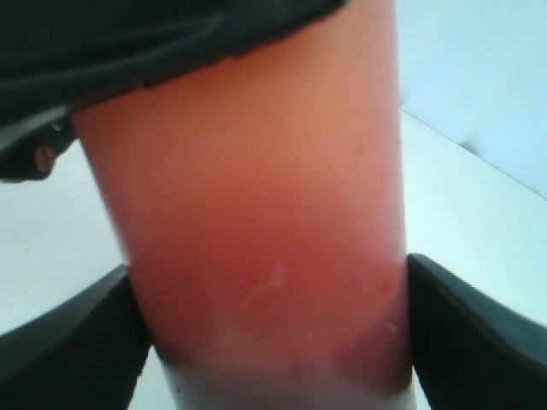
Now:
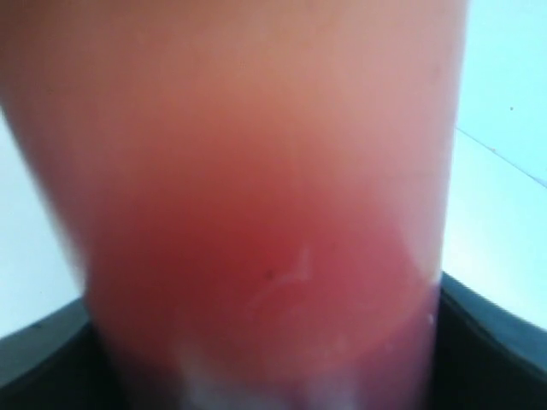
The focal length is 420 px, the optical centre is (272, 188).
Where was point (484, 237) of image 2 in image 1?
[530, 274]
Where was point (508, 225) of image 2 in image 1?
out of view
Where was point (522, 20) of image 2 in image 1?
out of view
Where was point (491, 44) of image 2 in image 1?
[530, 83]
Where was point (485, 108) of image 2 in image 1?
[529, 144]
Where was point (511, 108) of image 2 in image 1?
out of view
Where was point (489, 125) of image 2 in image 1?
[534, 162]
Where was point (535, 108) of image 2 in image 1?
out of view
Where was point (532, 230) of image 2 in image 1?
out of view
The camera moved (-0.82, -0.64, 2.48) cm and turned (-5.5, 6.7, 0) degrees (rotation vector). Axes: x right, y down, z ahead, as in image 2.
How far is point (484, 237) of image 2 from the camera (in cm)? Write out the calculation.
Match in image 1: (530, 274)
Lens distortion: small
With the camera's turn undone = (530, 274) rotated by (5.5, -6.7, 0) degrees = (464, 229)
Parallax in x = 464 - 484 = -20 px
Pixels from centre = 464 - 272 = 192 px
Depth = (focal length * move right - pixels from centre * move ahead) / parallax = (420 * (-0.82) - 192 * 2.48) / (-20) = (-344.4 - 476.16) / (-20) = -820.56 / (-20) = 41.0 cm
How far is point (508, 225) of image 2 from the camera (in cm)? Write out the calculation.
Match in image 1: out of view, so can't triangulate
Depth by eye ≈ 41.9 cm
